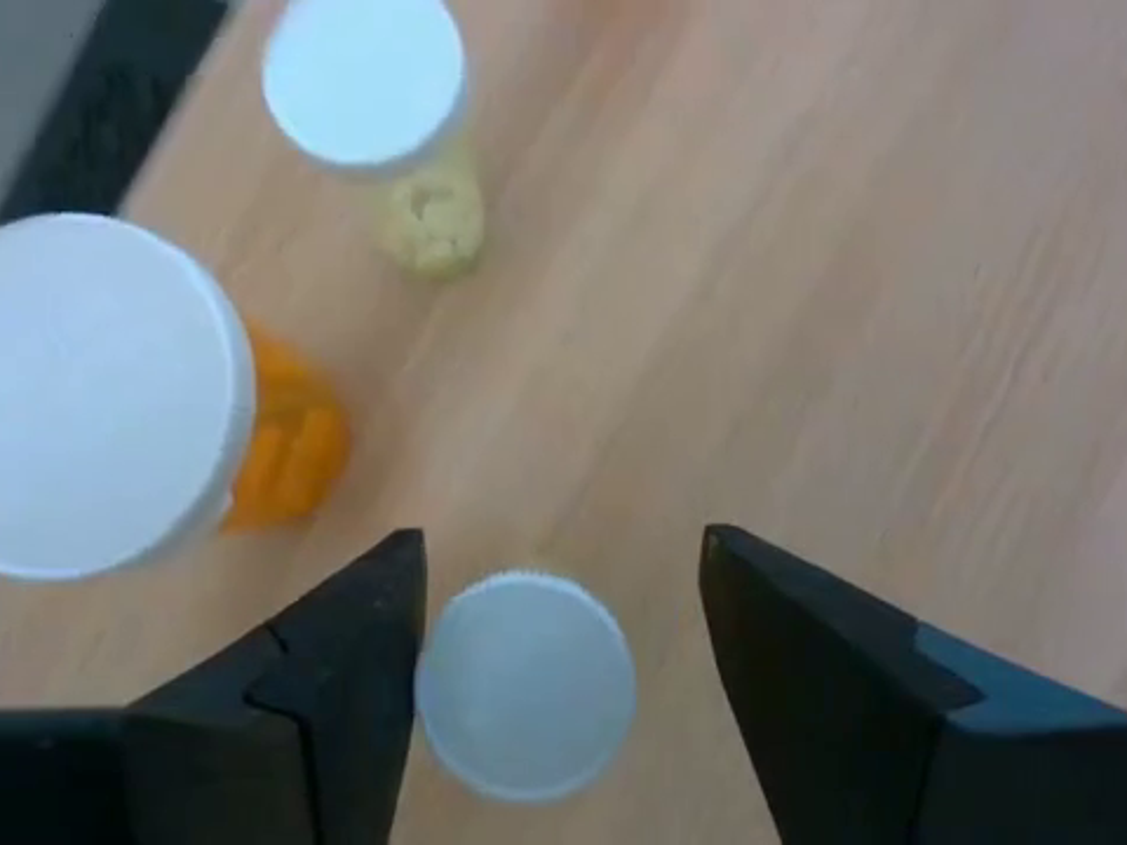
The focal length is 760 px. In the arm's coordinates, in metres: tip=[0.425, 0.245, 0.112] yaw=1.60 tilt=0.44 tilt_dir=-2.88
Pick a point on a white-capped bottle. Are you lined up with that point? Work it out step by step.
White-capped bottle: pixel (524, 684)
Where the gripper would land: (564, 562)
Error right in the picture: about -0.004 m
Error up in the picture: about -0.015 m
Picture right, in the arm's axes = (cos(yaw), sin(yaw)) = (cos(1.60), sin(1.60)) = (-0.029, 1.000)
Picture up, in the arm's axes = (-sin(yaw), cos(yaw)) = (-1.000, -0.029)
Move = error right * picture right + error up * picture up = -0.004 * (-0.029, 1.000) + (-0.015) * (-1.000, -0.029) = (0.015, -0.004) m
New position = tip + move = (0.425, 0.245) + (0.015, -0.004) = (0.440, 0.241) m
Distance to move = sqrt(0.015^2 + (-0.004)^2) = 0.016 m
Lined up (within 0.02 m)? 0.016 < 0.02, so yes
